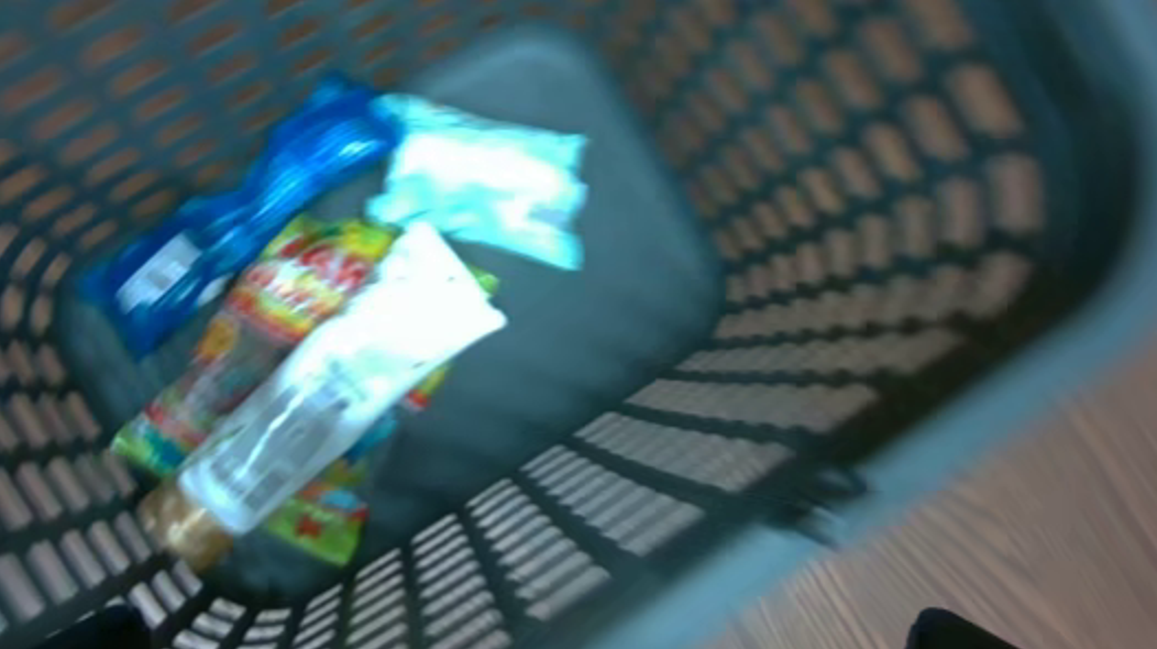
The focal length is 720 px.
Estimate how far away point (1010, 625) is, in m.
0.497
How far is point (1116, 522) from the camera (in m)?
0.511
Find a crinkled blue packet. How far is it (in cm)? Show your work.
Pixel: (166, 276)
Endpoints: (111, 318), (375, 99)
Size in pixels = √((375 - 111)² + (318 - 99)²) = 343 px
Real size ≈ 18.8 cm
Distance from the camera = focal length × real size / size in pixels = 720 × 18.8 / 343 = 39.5 cm
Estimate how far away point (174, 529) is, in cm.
36.4
